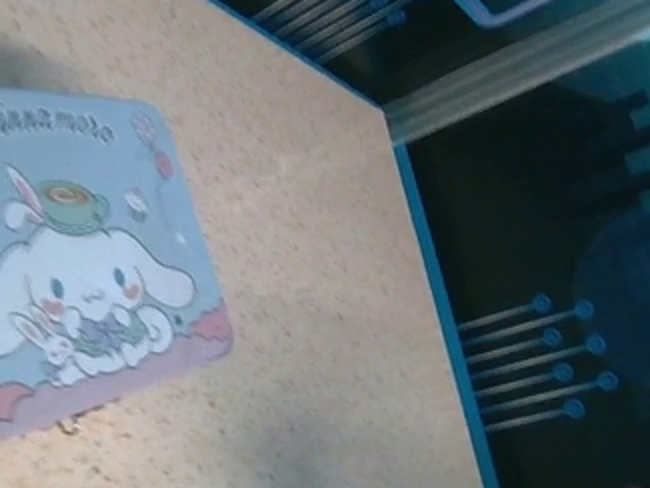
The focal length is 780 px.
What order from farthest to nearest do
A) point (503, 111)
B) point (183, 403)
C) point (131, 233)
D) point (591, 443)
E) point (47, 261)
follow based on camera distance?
point (503, 111), point (591, 443), point (183, 403), point (131, 233), point (47, 261)

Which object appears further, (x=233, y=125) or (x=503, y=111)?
(x=503, y=111)

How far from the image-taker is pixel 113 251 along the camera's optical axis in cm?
32.0

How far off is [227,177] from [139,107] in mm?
194

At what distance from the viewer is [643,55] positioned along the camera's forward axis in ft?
2.69

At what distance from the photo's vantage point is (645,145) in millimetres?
806

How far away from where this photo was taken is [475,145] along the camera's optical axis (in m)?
0.90

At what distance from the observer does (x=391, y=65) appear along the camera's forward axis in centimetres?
84.1

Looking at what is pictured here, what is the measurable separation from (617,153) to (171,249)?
602 mm

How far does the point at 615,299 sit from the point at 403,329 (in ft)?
0.75

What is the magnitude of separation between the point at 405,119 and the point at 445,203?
0.11m

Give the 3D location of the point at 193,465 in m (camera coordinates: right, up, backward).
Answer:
(-0.073, -0.122, -0.429)

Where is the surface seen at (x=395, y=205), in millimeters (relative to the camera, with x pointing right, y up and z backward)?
(72, 41, -826)

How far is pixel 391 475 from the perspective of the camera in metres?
0.62

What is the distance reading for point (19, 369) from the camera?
261mm

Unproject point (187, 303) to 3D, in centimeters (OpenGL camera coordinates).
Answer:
(-6.3, -2.7, -35.2)

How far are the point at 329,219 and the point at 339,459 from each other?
0.692 feet

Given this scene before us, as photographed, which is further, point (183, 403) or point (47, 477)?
point (183, 403)

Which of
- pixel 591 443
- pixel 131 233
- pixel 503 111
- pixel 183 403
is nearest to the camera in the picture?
pixel 131 233

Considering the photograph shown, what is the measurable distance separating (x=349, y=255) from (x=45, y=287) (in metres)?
0.42

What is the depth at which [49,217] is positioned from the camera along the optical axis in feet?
0.97

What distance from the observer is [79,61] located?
46.2cm

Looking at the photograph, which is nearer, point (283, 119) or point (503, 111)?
point (283, 119)
